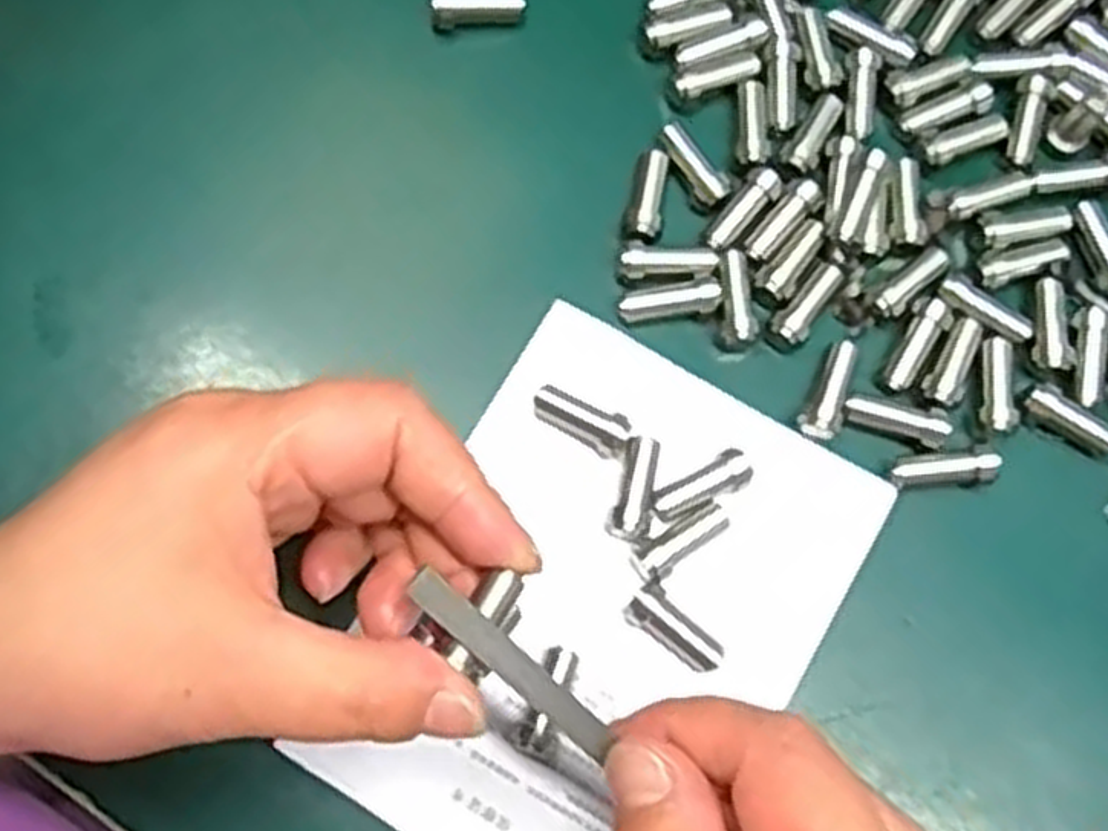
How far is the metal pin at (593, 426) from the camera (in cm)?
31.5
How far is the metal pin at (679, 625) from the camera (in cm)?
30.0
